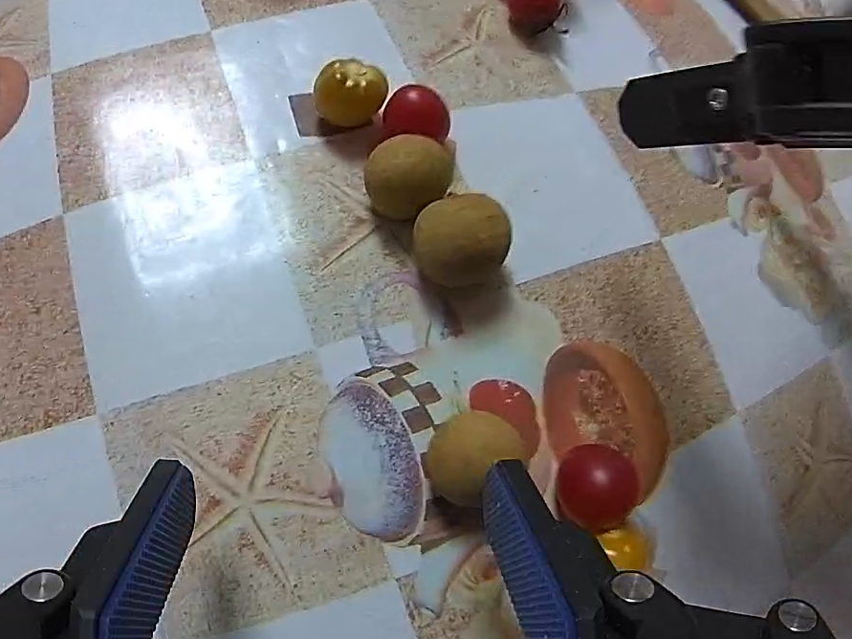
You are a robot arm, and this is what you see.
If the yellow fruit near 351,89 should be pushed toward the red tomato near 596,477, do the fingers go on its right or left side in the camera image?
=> left
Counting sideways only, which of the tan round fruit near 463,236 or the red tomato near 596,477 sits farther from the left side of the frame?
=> the red tomato
